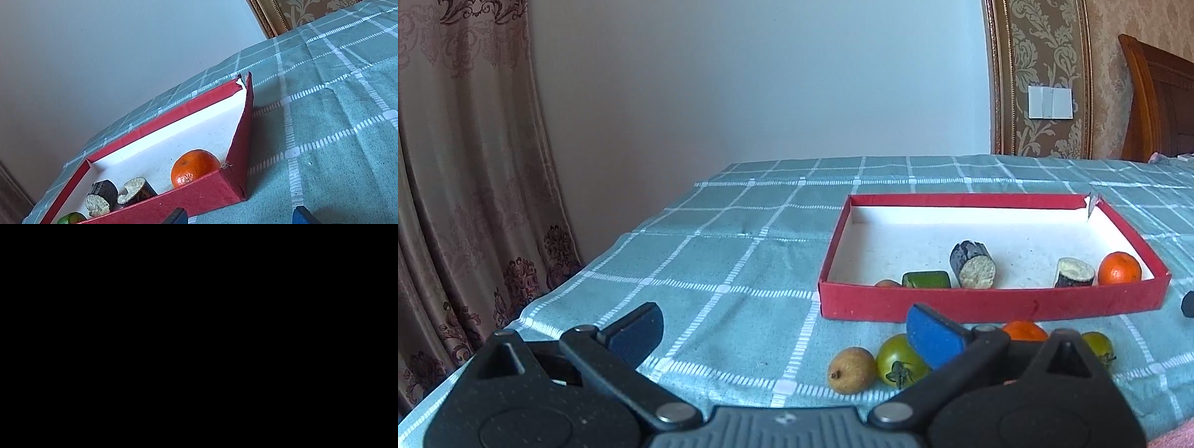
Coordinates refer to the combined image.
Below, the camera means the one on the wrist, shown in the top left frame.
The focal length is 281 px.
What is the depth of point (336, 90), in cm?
28.1
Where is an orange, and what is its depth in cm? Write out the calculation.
Location: (195, 167)
Edges: (170, 175), (215, 155)
Apparent size = √((215 − 170)² + (175 − 155)²) = 49 px
Real size ≈ 4.3 cm
Distance from the camera = focal length × real size / apparent size = 281 × 4.3 / 49 = 24.7 cm
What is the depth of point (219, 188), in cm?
20.6
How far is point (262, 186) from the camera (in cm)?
21.8
